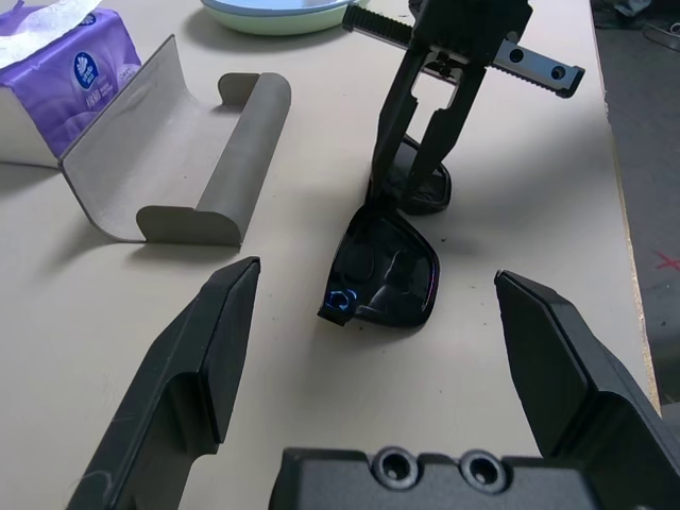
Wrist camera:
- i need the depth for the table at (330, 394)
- approx. 7.3 inches
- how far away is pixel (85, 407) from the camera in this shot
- approx. 7.2 inches
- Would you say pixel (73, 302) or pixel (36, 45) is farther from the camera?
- pixel (36, 45)
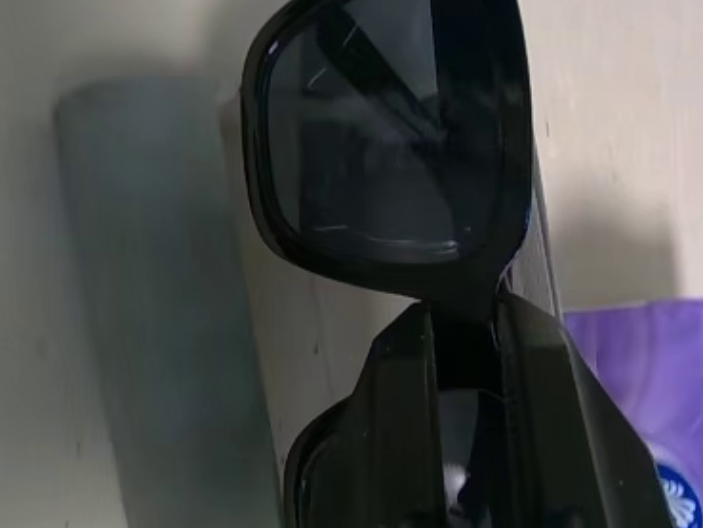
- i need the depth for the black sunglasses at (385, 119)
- approx. 5.3 inches
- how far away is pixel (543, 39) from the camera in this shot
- approx. 10.3 inches
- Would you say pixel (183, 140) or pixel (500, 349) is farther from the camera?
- pixel (183, 140)
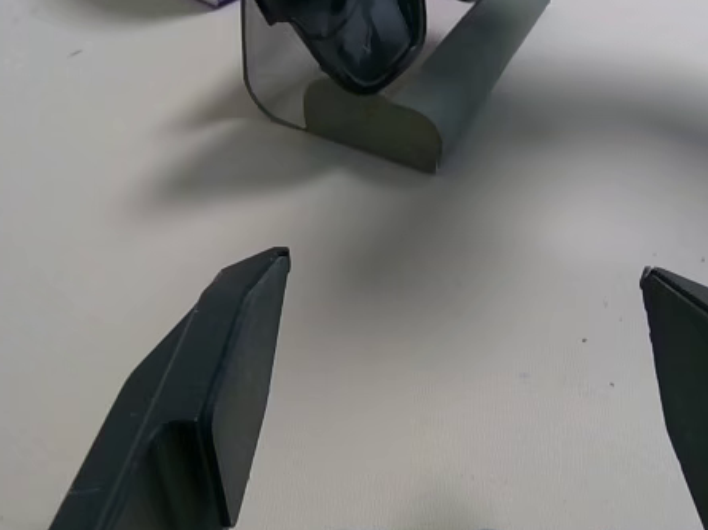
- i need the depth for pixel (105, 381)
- approx. 7.4 inches
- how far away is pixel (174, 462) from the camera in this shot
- approx. 3.2 inches
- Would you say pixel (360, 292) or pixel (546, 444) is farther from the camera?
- pixel (360, 292)
